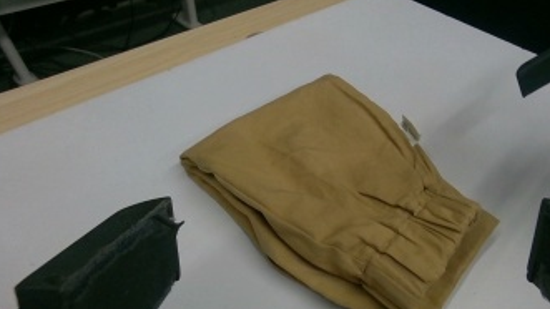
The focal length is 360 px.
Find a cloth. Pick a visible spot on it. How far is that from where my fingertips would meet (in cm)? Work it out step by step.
Where the fingertips would meet: pixel (351, 210), depth ≈ 11.4 cm
Cloth: pixel (336, 195), depth ≈ 27.3 cm
Ahead = object depth − fingertip depth = 27.3 − 11.4 = 15.9 cm
Right of the fingertips ≈ 0.2 cm
Down from the fingertips ≈ -0.1 cm
Straight-line distance = √(ahead² + right² + down²) = √(15.9² + 0.2² + (-0.1)²) = 15.9 cm
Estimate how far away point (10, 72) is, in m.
1.395
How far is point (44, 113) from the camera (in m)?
0.362
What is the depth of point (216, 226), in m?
0.273
